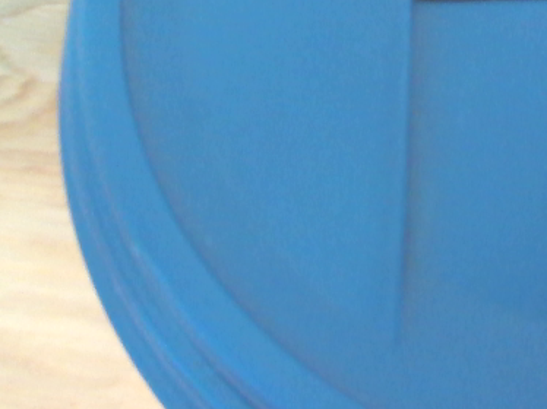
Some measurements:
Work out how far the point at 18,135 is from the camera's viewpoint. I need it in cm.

38.0 cm

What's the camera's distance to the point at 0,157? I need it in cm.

37.6 cm

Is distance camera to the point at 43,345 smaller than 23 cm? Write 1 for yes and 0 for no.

0

